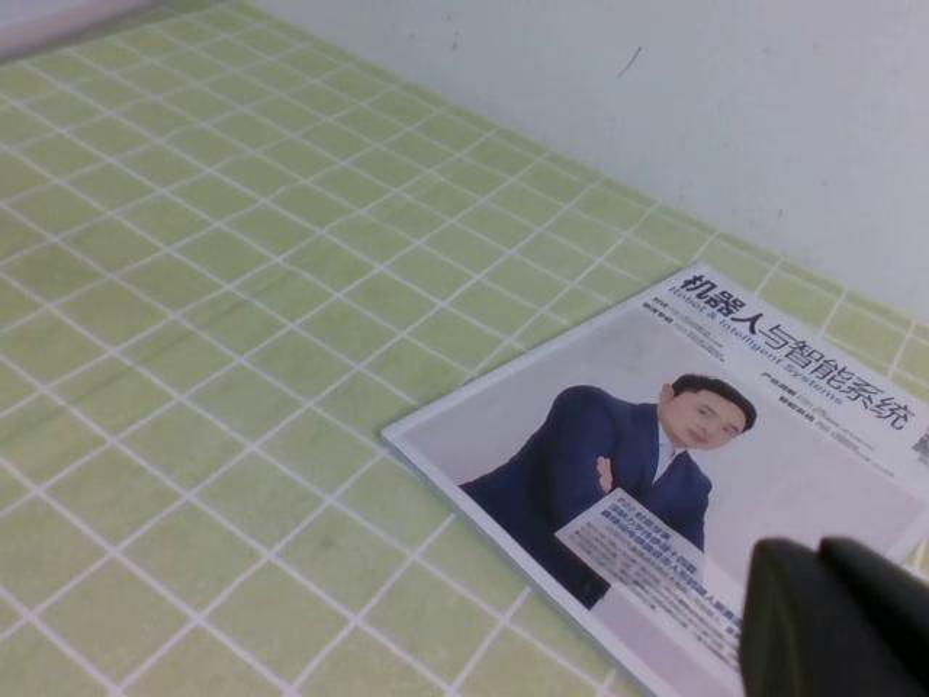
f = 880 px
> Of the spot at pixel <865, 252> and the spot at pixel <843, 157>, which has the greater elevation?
spot at pixel <843, 157>
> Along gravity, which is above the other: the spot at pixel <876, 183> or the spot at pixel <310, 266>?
spot at pixel <876, 183>
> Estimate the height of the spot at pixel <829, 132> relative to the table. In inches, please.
3.8
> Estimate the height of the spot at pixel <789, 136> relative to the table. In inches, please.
3.3
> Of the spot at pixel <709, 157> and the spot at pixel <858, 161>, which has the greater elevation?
spot at pixel <858, 161>
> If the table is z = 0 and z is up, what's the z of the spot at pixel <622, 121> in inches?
1.7
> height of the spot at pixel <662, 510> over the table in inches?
0.0
